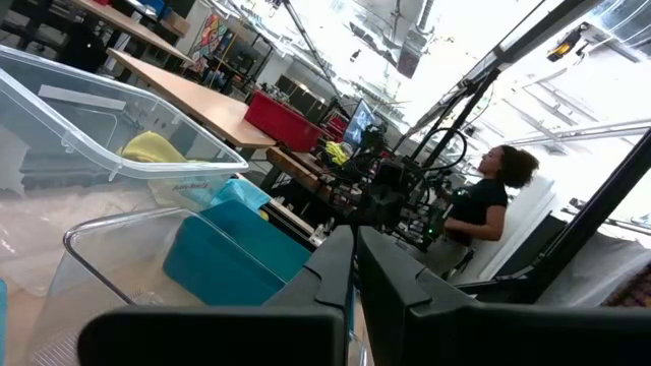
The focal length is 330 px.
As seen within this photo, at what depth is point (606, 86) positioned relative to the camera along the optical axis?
12.109 ft

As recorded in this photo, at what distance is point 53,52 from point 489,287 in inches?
159.72

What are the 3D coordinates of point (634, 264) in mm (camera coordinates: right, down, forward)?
(2407, 622, 2560)

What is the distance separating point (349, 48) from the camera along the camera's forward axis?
552.6cm

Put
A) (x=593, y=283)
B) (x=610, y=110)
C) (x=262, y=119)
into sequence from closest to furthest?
1. (x=262, y=119)
2. (x=593, y=283)
3. (x=610, y=110)

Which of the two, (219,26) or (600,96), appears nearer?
(600,96)

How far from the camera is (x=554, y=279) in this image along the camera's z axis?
27.23 inches

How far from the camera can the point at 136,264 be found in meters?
0.37

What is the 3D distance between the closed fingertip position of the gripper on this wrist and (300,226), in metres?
0.75

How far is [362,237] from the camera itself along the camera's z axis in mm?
94

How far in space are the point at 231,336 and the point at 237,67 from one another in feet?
18.70

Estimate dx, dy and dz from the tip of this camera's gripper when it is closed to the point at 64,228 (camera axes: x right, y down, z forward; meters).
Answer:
(-0.226, 0.016, 0.157)

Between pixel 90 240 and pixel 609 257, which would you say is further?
pixel 609 257

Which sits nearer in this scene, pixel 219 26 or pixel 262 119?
pixel 262 119

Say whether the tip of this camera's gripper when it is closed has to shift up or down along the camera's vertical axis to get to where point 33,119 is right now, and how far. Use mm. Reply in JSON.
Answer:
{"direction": "up", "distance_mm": 68}

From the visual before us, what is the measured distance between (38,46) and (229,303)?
4.02 meters

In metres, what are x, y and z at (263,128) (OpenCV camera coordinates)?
(-0.435, -0.390, 2.252)

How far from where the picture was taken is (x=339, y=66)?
5.59 meters

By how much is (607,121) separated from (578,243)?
15.152 ft

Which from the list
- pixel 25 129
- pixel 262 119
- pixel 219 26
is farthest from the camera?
pixel 219 26

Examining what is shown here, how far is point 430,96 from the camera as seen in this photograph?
5.53 metres

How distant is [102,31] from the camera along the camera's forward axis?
3.20 meters

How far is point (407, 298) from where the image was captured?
62mm

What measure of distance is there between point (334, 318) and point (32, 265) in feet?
1.18

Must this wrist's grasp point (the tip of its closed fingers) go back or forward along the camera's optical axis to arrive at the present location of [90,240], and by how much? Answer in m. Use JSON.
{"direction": "forward", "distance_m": 0.148}

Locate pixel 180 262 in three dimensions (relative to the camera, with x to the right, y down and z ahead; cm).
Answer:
(-17.6, 9.2, 39.3)

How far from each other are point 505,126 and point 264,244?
5.55 meters
